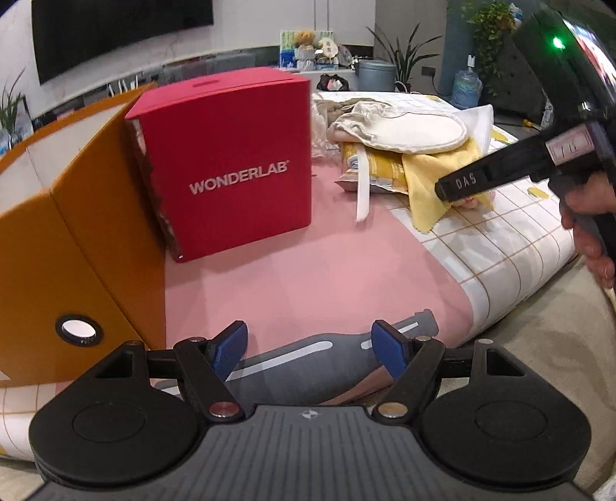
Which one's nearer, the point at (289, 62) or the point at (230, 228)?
point at (230, 228)
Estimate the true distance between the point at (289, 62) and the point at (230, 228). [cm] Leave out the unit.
187.2
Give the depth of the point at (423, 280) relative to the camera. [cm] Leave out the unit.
19.5
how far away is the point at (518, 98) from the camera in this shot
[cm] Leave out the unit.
205.8
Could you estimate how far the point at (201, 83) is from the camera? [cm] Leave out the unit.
17.9
